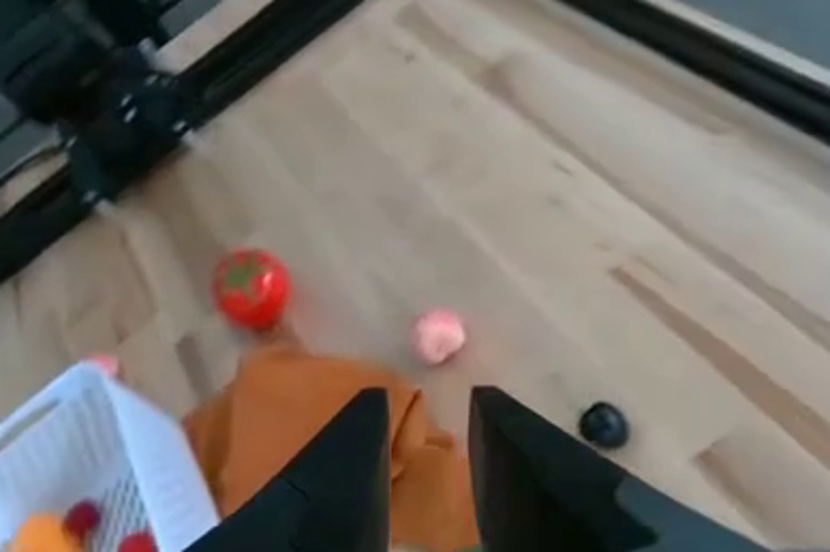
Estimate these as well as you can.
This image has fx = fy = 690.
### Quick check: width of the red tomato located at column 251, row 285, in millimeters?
Around 53 mm, I'd say.

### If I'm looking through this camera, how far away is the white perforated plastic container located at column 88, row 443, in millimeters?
Looks like 455 mm.

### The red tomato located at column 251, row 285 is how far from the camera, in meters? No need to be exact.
That's 0.47 m.

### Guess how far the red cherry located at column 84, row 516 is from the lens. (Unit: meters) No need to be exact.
0.45 m from the camera.

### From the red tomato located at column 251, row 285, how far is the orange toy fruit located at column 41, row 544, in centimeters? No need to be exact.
21 cm

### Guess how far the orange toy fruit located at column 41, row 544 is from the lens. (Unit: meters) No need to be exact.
Approximately 0.43 m.

